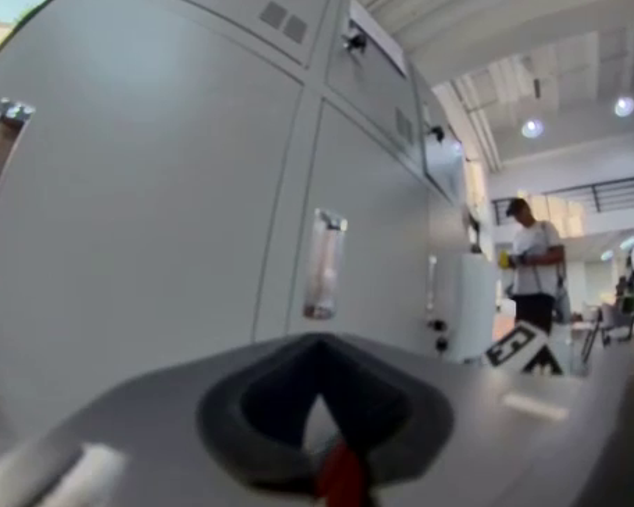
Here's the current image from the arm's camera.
| the spot at pixel (301, 147) z-depth | 8 in |
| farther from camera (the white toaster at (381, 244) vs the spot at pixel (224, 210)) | no white toaster in this image |
